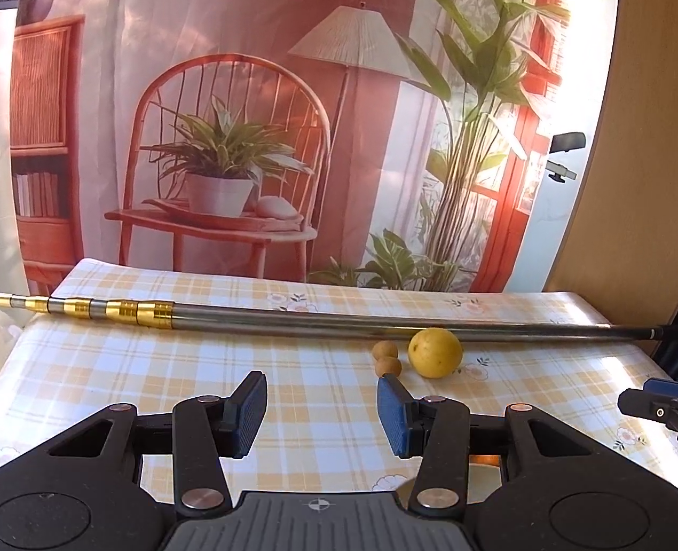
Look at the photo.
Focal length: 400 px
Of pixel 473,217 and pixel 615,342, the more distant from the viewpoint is pixel 473,217.
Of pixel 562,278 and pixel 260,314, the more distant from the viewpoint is pixel 562,278.
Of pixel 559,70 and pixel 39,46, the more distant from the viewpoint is pixel 559,70.
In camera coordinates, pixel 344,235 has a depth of 877mm.
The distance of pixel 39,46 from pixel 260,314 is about 762mm.
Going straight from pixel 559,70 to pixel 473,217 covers 420mm.
